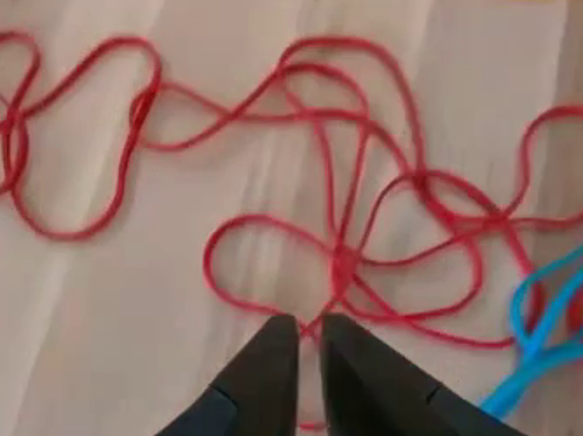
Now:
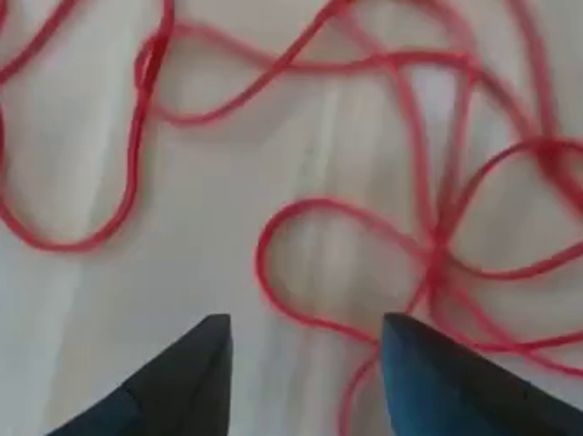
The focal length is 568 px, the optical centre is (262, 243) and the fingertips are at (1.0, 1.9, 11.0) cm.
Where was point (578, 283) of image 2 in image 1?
[443, 273]
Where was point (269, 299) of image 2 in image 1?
[213, 290]
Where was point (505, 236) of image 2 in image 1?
[390, 238]
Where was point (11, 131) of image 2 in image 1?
[33, 150]
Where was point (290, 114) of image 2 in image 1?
[239, 148]
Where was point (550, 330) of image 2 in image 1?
[424, 306]
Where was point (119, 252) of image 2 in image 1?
[106, 242]
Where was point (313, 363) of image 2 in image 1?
[245, 339]
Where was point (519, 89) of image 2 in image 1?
[401, 138]
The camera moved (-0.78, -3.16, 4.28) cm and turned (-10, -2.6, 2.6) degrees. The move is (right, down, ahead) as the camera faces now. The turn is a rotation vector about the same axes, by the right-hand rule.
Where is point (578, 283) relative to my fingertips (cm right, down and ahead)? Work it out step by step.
Same point in image 1: (443, 273)
Lens distortion: small
Corrected for the turn = (443, 273) rotated by (10, 2.6, -2.6) degrees = (472, 164)
Disparity in y = 164 - 283 = -119 px
Pixels from centre = 164 - 243 = -79 px
Depth = (focal length * move down - pixels from centre * move ahead) / disparity = (568 * (-3.16) - (-79) * 4.28) / (-119) = (-1794.88 - (-338.12)) / (-119) = -1456.76 / (-119) = 12.2 cm
Right of the camera = (x - centre x) * depth / focal length = (578 - 262) * 12.2 / 568 = 6.8 cm
Down from the camera = (y - centre y) * depth / focal length = (283 - 243) * 12.2 / 568 = 0.9 cm
Offset = (right, down, depth) - fingertips = (6.8, 0.9, 12.2) - (1.0, 1.9, 11.0) = (5.8, -1.0, 1.2) cm
Between the fingers? no
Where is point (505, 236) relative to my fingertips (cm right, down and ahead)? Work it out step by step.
Same point in image 1: (390, 238)
Lens distortion: small
Corrected for the turn = (390, 238) rotated by (10, 2.6, -2.6) degrees = (417, 130)
Disparity in y = 130 - 236 = -106 px
Pixels from centre = 130 - 243 = -113 px
Depth = (focal length * move down - pixels from centre * move ahead) / disparity = (568 * (-3.16) - (-113) * 4.28) / (-106) = (-1794.88 - (-483.64)) / (-106) = -1311.24 / (-106) = 12.4 cm
Right of the camera = (x - centre x) * depth / focal length = (505 - 262) * 12.4 / 568 = 5.3 cm
Down from the camera = (y - centre y) * depth / focal length = (236 - 243) * 12.4 / 568 = -0.2 cm
Offset = (right, down, depth) - fingertips = (5.3, -0.2, 12.4) - (1.0, 1.9, 11.0) = (4.3, -2.1, 1.4) cm
Between the fingers? no
